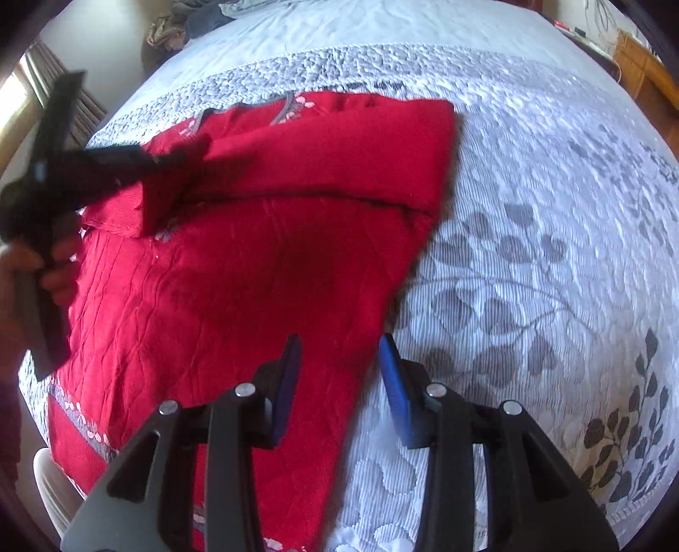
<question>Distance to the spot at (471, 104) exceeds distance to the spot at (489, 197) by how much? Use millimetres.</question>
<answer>49</answer>
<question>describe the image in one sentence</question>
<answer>A red long-sleeved garment lies partly folded on a bed with a silvery leaf-patterned quilted cover, with a dark gripper in the foreground and a hand holding another dark device at the left.</answer>
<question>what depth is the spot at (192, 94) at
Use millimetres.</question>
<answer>368</answer>
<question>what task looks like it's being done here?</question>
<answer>folding a garment on a bed</answer>
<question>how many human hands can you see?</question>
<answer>one, at the left edge</answer>
